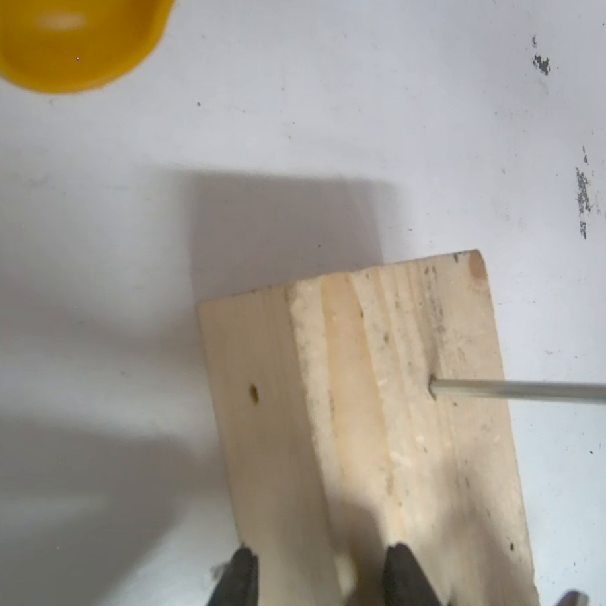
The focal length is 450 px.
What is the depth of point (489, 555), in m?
0.123
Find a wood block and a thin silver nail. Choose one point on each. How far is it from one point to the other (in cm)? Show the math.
Wood block: at (362, 464), depth ≈ 9.6 cm
Thin silver nail: at (459, 386), depth ≈ 11.3 cm
Difference across the image ≈ 2.9 cm
Depth difference = 11.3 − 9.6 = 1.7 cm
Distance = √(difference across the image² + depth difference²) = √(2.9² + 1.7²) = 3.4 cm
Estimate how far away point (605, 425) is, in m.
0.311
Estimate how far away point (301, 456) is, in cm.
9.3
